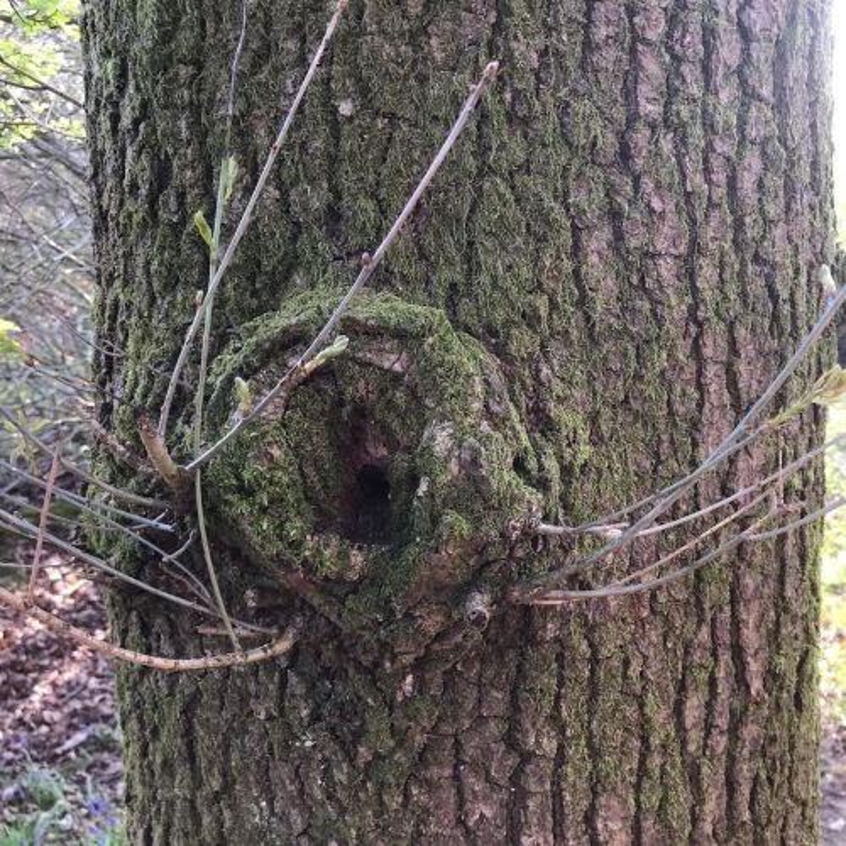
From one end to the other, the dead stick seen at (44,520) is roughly 9.2 cm.
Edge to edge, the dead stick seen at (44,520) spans 0.5 cm.
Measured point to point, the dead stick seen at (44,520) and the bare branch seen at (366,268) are 22.7 cm apart.
